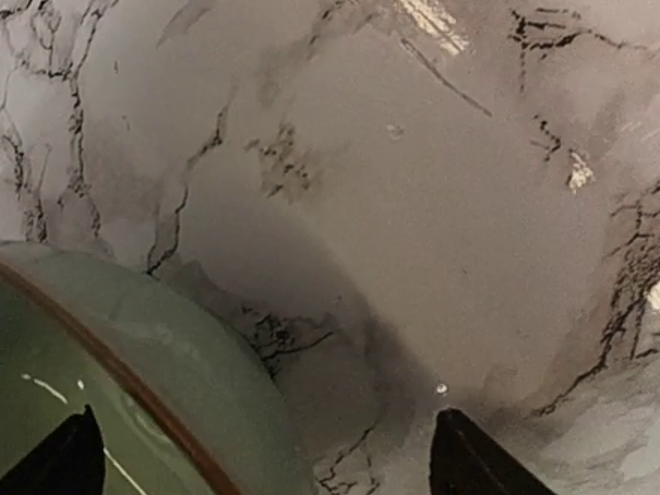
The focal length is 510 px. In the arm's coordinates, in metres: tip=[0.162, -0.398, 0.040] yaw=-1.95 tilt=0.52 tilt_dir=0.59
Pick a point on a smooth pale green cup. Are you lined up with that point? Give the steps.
Smooth pale green cup: pixel (213, 462)
Spot straight below the gripper: (311, 384)
Error right in the image ≈ 0.010 m, after correcting for the viewing angle (in raw pixels, the point is left of the landing spot)
Error up in the image ≈ 0.026 m, after correcting for the viewing angle (in raw pixels, the point is below the landing spot)
Image right, in the arm's axes = (cos(yaw), sin(yaw)) = (cos(-1.95), sin(-1.95)) = (-0.370, -0.929)
Image up, in the arm's axes = (-sin(yaw), cos(yaw)) = (0.929, -0.370)
Move = error right × image right + error up × image up = 0.010 × (-0.370, -0.929) + 0.026 × (0.929, -0.370) = (0.020, -0.019) m
New position = tip + move = (0.162, -0.398) + (0.020, -0.019) = (0.182, -0.417) m
Length of the move = √(0.020² + (-0.019)²) = 0.028 m
Lined up (within 0.02 m)? 0.028 ≥ 0.02, so no
